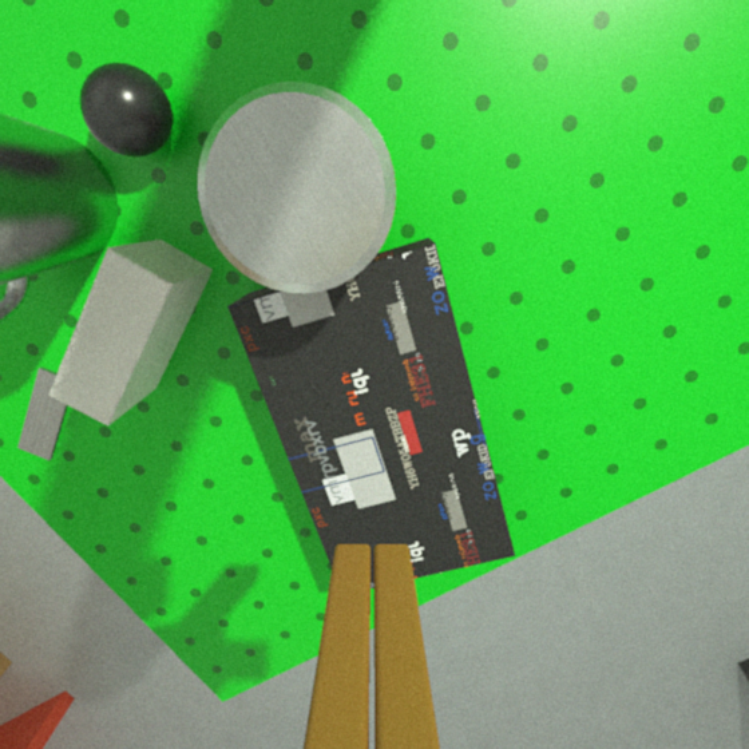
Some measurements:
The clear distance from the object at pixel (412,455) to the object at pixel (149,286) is 2.5 cm.
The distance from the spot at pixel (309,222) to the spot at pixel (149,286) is 10.6 cm.
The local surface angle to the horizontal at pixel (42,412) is 0°.
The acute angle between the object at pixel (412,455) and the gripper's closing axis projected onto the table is 73°.
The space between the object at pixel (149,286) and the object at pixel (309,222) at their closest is 4.5 cm.
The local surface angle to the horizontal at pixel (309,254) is 0°.
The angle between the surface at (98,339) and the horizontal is 0°.
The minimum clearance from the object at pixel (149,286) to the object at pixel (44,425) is 2.7 cm.
